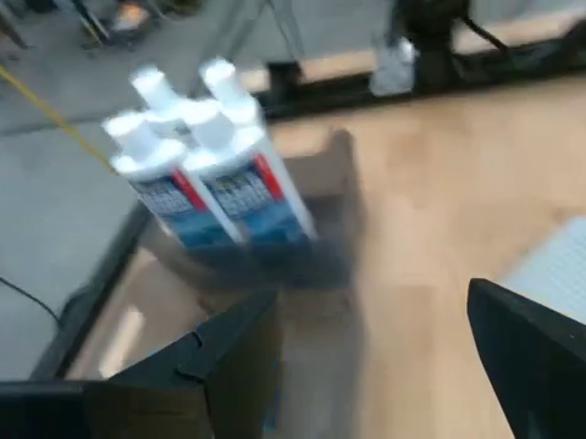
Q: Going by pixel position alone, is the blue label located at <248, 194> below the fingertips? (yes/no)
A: No
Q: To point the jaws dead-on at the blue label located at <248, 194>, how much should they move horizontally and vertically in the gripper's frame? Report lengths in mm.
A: left 78, down 27
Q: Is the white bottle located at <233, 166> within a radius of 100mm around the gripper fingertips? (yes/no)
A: No
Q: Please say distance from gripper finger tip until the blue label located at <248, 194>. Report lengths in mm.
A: 214
